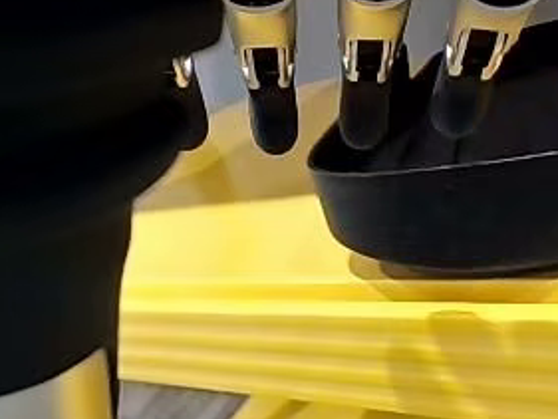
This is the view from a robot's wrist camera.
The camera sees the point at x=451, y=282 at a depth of 21.2 cm.
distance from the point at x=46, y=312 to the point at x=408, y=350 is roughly 16.9 cm
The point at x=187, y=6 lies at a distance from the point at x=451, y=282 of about 17.0 cm.
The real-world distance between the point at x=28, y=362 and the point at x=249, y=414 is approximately 72.6 cm.
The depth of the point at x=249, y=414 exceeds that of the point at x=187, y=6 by 69.2 cm.
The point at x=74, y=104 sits 5.8 cm from the camera.
